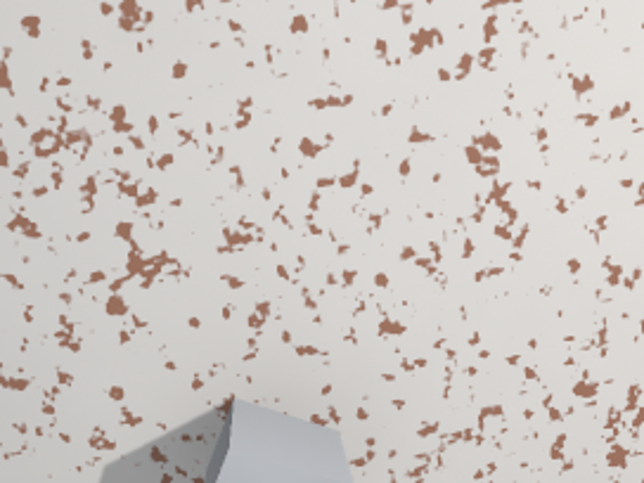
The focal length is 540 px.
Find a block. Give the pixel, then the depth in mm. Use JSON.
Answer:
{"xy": [278, 481], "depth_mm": 157}

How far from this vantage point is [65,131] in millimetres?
166

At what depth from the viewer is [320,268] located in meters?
0.183

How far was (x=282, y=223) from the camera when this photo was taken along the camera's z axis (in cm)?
17.9

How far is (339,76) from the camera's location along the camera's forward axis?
0.571ft

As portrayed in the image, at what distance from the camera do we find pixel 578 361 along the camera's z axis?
0.201 m

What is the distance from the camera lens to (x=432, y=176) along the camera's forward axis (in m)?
0.183
